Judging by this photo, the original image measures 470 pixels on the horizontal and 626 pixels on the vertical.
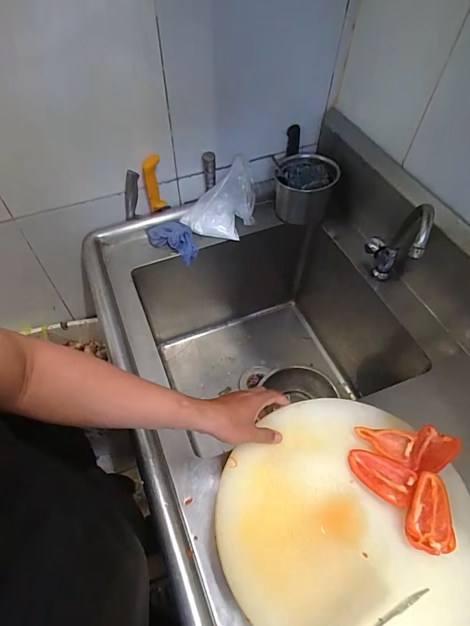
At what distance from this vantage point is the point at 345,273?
99.1 centimetres

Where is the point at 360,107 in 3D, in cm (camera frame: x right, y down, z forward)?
(35.5, -57.8, 115.2)

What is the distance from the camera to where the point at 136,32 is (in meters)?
0.703

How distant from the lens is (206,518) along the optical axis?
551 millimetres

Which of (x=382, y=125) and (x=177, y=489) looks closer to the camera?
(x=177, y=489)

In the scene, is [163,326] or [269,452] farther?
[163,326]

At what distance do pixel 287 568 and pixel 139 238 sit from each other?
0.770 meters

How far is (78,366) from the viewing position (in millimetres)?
415

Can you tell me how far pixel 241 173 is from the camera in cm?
91.1

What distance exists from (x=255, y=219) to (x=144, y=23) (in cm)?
43.6

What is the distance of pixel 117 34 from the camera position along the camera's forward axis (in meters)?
0.707

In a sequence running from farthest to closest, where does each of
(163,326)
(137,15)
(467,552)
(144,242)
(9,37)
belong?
(163,326)
(144,242)
(137,15)
(9,37)
(467,552)

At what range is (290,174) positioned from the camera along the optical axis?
0.922 meters

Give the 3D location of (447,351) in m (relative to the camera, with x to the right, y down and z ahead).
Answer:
(0.468, 0.094, 0.824)

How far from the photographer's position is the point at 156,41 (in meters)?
0.724

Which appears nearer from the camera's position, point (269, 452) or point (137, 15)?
point (269, 452)

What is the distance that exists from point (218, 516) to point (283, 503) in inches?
3.83

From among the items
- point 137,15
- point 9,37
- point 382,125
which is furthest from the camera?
point 382,125

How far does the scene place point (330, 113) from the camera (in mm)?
979

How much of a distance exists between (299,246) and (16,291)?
752mm

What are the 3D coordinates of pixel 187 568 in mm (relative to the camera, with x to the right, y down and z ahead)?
(-70, 379, 487)

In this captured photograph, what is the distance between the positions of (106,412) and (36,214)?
61.6 centimetres

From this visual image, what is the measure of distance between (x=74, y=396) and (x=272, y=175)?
2.562 feet
